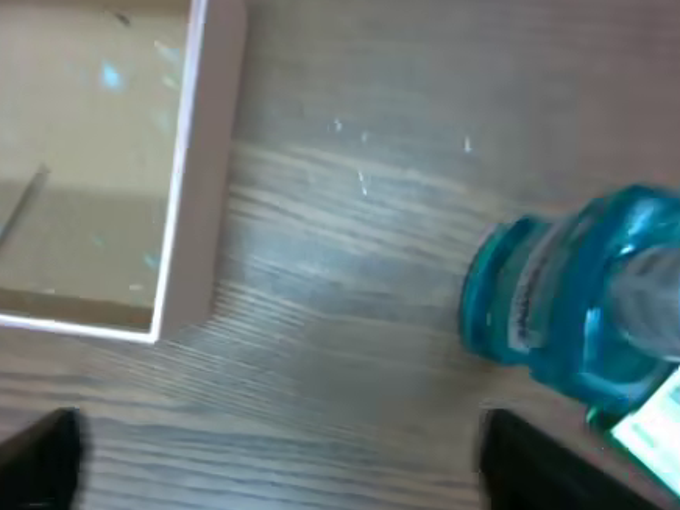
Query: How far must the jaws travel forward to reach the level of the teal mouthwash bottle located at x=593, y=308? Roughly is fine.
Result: approx. 6 centimeters
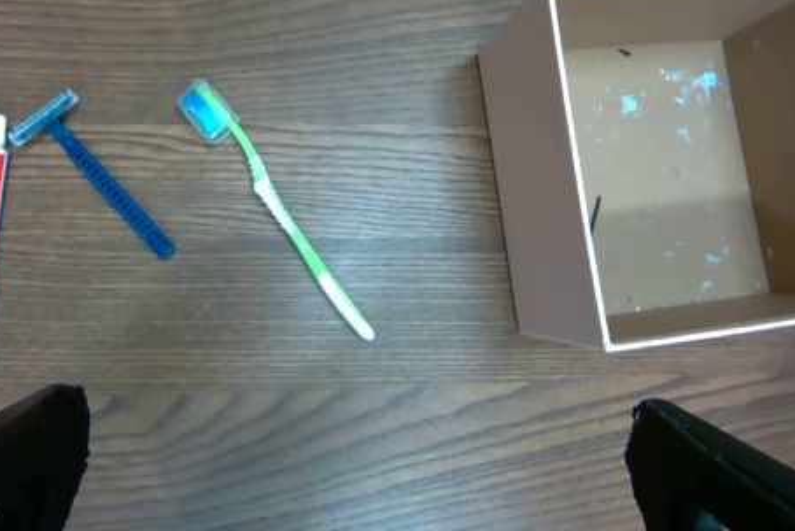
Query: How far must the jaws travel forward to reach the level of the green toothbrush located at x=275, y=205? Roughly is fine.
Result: approx. 24 centimeters
